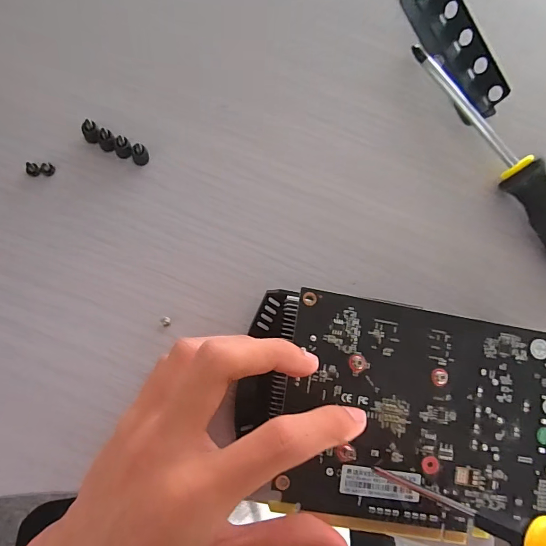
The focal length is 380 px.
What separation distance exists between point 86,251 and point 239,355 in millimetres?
117

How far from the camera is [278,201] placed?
23.6 cm

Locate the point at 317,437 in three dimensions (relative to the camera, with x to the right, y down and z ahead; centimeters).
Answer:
(1.7, 6.4, 14.2)

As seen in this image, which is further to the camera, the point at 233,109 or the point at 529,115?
the point at 529,115

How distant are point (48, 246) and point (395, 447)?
21.0 centimetres

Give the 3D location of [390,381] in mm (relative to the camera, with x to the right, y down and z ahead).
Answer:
(57, 55, 189)

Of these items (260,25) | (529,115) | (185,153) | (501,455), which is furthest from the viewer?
(529,115)

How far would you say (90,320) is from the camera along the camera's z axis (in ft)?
0.64

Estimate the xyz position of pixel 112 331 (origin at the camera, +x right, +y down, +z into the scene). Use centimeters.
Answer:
(-9.0, 3.3, 19.7)

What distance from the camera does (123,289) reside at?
0.20m

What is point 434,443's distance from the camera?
188 millimetres

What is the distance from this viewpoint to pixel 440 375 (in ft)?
0.64

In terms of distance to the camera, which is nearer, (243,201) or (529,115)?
(243,201)

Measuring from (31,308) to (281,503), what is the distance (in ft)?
0.55

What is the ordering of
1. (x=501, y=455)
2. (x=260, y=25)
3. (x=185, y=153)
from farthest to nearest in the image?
(x=260, y=25) > (x=185, y=153) > (x=501, y=455)

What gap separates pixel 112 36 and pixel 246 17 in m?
0.09

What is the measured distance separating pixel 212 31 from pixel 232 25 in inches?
0.54

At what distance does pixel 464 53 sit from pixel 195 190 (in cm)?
19.9

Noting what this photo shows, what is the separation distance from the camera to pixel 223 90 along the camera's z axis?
0.806ft

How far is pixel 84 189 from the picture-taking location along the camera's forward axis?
0.21 m

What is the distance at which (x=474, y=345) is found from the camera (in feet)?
0.67

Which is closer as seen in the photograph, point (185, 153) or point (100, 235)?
point (100, 235)

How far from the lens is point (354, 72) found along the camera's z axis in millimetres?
272
